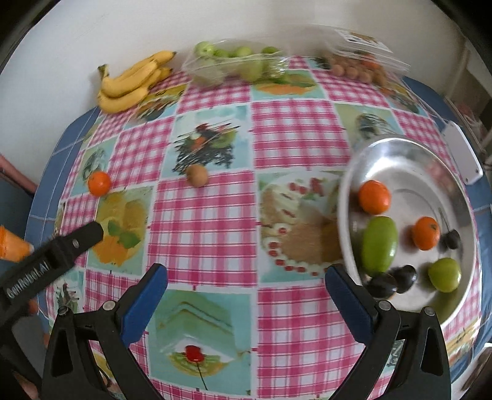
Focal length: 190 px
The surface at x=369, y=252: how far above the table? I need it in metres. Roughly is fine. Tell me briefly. It's 0.02 m up.
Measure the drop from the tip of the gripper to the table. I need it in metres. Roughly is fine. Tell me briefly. The tips are 0.04 m up.
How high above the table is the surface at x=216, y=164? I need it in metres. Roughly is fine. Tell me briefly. It's 0.00 m up.
